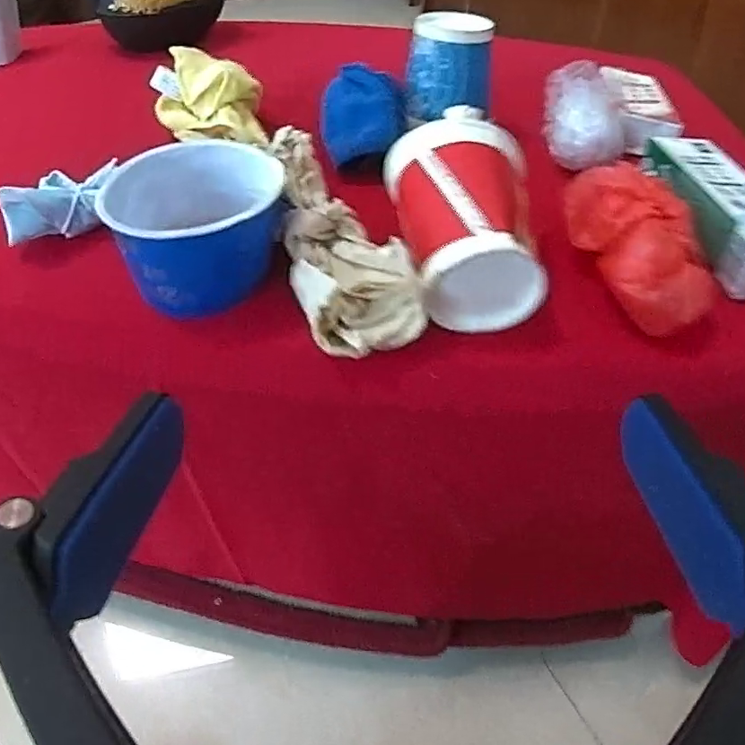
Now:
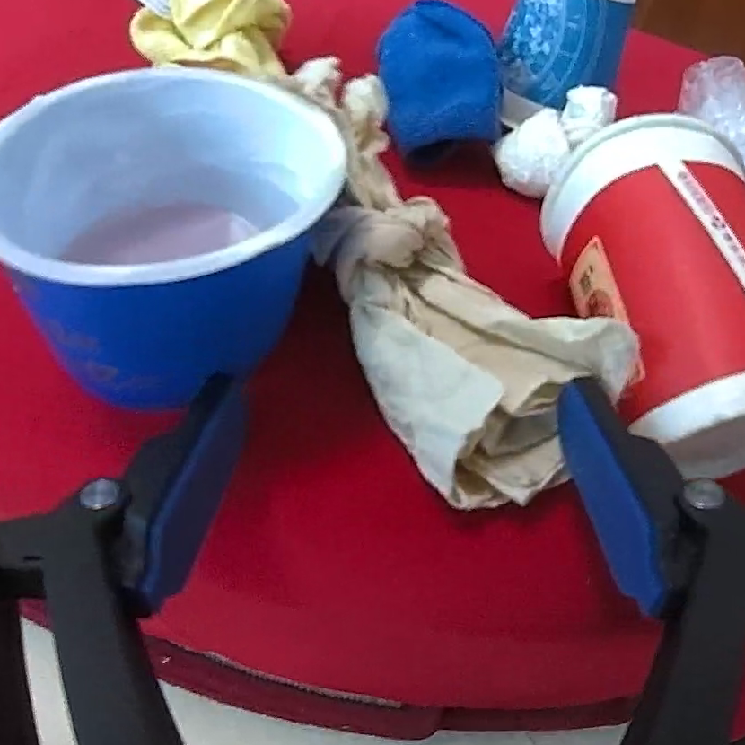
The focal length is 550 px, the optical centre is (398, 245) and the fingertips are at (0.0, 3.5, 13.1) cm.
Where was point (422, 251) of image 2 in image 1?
[336, 228]
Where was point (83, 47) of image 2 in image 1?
[117, 119]
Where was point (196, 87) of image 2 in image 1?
[207, 150]
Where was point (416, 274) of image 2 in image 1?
[333, 241]
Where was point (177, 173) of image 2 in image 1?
[204, 197]
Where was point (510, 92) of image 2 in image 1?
[410, 118]
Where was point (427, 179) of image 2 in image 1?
[355, 181]
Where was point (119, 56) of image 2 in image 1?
[152, 130]
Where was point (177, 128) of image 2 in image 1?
[200, 173]
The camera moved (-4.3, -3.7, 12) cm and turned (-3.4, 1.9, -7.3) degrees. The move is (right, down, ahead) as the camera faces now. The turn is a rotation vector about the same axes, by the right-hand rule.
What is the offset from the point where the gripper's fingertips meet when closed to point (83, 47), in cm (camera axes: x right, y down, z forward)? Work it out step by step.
Match in image 1: (117, 119)
Lens distortion: too large to triangulate
Estimated depth ≈ 25.1 cm
Right of the camera ≈ -17.3 cm
Down from the camera ≈ -10.8 cm
Offset = (right, down, depth) - fingertips = (-17.3, -10.8, 25.1) - (0.0, 3.5, 13.1) = (-17.3, -14.3, 12.0) cm
Between the fingers? no
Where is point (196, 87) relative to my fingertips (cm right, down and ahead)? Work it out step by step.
Match in image 1: (207, 150)
Lens distortion: too large to triangulate
Estimated depth ≈ 13.5 cm
Right of the camera ≈ -5.4 cm
Down from the camera ≈ -4.2 cm
Offset = (right, down, depth) - fingertips = (-5.4, -4.2, 13.5) - (0.0, 3.5, 13.1) = (-5.4, -7.7, 0.4) cm
Between the fingers? no
